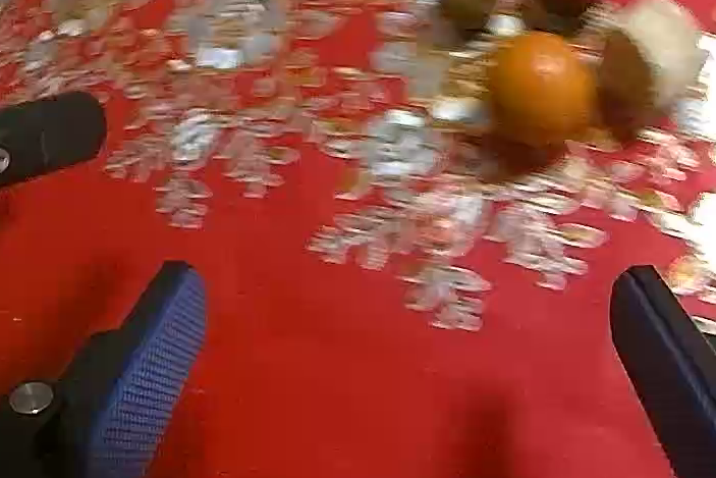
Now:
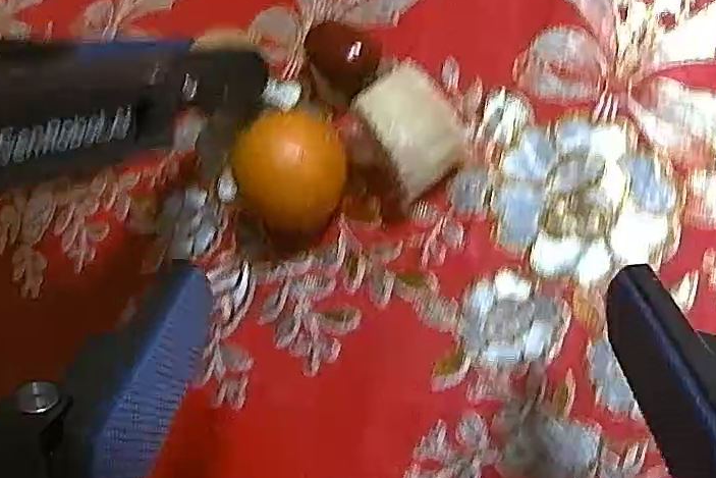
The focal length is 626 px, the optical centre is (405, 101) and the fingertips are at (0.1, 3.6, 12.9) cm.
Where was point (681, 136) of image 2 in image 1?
out of view
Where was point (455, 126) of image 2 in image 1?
[695, 57]
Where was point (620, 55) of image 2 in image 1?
out of view
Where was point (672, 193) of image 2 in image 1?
out of view
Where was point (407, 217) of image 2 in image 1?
[639, 140]
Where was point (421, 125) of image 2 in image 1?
[673, 51]
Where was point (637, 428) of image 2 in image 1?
out of view
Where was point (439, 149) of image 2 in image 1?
[683, 75]
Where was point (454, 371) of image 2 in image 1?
[689, 280]
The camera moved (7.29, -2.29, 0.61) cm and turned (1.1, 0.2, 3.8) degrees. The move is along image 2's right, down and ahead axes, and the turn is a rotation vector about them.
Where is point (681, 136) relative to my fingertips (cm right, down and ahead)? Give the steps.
Same point in image 1: out of view, so can't triangulate
Depth by eye ~ 16.5 cm
Right of the camera ~ 7.8 cm
Down from the camera ~ 1.0 cm
Offset = (right, down, depth) - fingertips = (7.8, 1.0, 16.5) - (0.1, 3.6, 12.9) = (7.7, -2.6, 3.6) cm
Between the fingers? no
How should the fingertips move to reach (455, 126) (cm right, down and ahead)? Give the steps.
Same point in image 1: (695, 57)
Lens distortion: too large to triangulate
Depth by eye ~ 16.5 cm
Right of the camera = (x - centre x) * depth / focal length = (455 - 405) * 16.5 / 626 = 1.3 cm
Down from the camera = (y - centre y) * depth / focal length = (126 - 101) * 16.5 / 626 = 0.7 cm
Offset = (right, down, depth) - fingertips = (1.3, 0.7, 16.5) - (0.1, 3.6, 12.9) = (1.2, -2.9, 3.6) cm
Between the fingers? no
